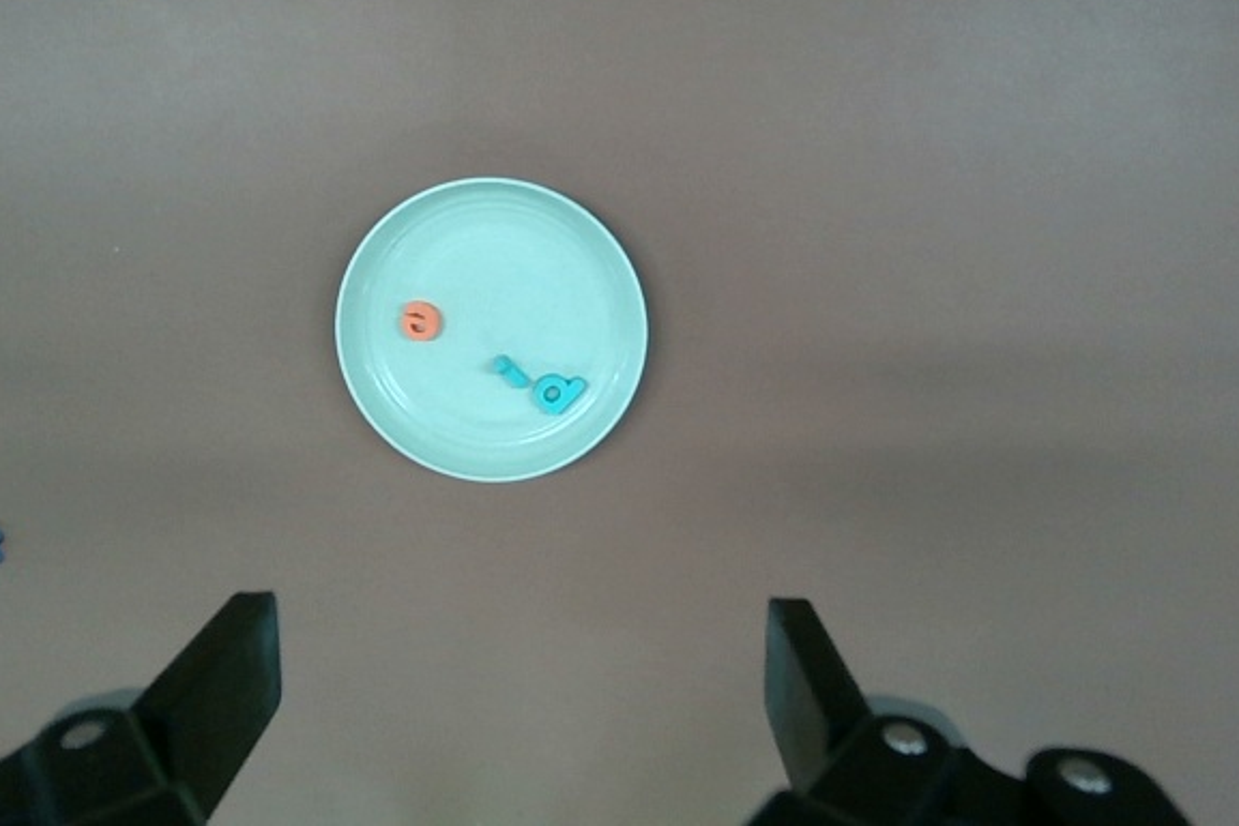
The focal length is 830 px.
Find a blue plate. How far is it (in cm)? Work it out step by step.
Pixel: (529, 374)
Opposite edges: (382, 220), (600, 439)
Apparent size = √((600 - 382)² + (439 - 220)²) = 309 px
Real size ≈ 19.8 cm
Distance = focal length × real size / apparent size = 830 × 19.8 / 309 = 53.2 cm
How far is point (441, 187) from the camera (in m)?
0.511
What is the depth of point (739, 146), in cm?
53.2
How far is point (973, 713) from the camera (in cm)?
60.4
